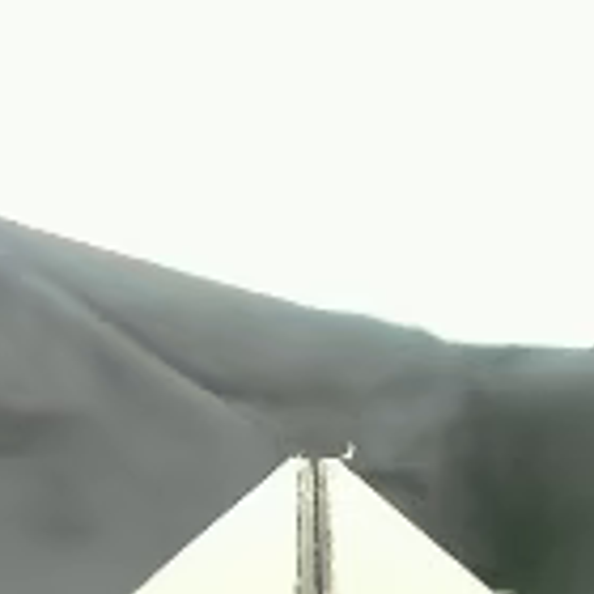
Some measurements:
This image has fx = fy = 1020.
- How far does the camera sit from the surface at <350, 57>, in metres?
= 0.497
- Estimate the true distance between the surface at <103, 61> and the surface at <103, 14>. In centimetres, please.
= 1.9
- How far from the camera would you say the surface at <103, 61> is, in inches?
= 17.0
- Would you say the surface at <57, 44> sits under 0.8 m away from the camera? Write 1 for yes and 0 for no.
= 1
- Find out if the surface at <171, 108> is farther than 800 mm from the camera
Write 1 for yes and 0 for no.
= 0
